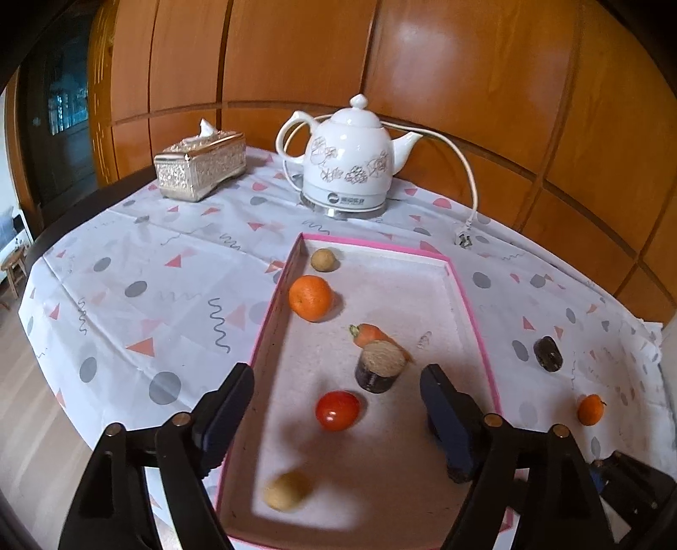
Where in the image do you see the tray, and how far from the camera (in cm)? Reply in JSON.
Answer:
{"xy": [381, 288], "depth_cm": 28.4}

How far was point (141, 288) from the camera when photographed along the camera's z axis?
0.24m

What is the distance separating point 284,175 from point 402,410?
1.601 ft

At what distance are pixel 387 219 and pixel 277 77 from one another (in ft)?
1.36

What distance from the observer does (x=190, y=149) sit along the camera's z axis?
35.0cm

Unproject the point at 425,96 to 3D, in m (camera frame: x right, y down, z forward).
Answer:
(0.166, -0.368, 0.358)

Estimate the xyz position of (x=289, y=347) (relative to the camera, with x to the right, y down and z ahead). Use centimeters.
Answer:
(-3.9, 4.5, 21.5)

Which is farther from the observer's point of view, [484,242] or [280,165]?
[280,165]

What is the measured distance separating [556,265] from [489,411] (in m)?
0.48

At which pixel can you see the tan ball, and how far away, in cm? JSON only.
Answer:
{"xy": [287, 490], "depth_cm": 11.6}

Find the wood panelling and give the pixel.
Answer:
[427, 38]

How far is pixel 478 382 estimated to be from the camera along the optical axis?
0.636 ft

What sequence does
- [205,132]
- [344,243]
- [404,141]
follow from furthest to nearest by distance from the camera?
[205,132]
[404,141]
[344,243]

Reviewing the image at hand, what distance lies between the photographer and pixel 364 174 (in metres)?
0.35

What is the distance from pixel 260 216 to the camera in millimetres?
371

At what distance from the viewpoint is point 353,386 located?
0.20m

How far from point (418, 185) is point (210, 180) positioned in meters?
0.41

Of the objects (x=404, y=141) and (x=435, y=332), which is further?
(x=404, y=141)

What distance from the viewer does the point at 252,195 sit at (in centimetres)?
42.3

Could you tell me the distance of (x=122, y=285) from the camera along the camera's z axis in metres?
0.24
